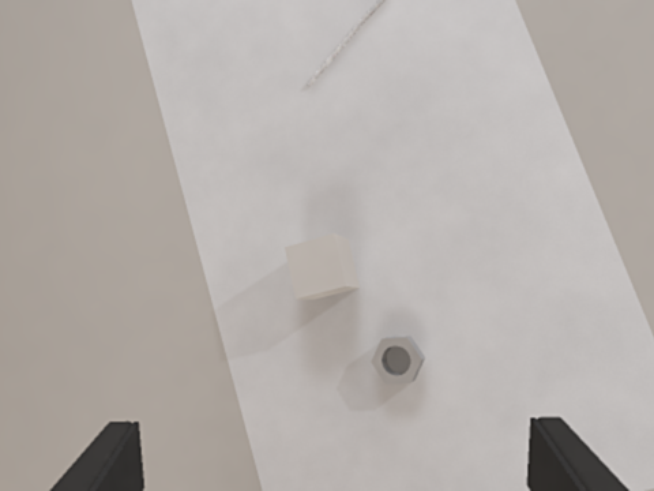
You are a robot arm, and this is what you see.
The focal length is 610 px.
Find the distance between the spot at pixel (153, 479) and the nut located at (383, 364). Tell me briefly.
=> Around 7.0 in.
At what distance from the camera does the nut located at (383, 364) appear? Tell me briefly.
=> 13.8 in.
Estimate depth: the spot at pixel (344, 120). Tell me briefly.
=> 15.1 in or so.
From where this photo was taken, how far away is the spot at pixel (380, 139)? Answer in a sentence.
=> I'd estimate 14.8 in.
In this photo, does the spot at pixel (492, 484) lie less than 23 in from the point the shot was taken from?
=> Yes.
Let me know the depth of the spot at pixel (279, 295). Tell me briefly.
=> 15.2 in, roughly.
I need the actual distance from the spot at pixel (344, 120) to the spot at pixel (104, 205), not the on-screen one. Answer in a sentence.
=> The distance is about 7.3 in.
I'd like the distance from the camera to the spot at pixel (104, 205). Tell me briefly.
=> 17.1 in.
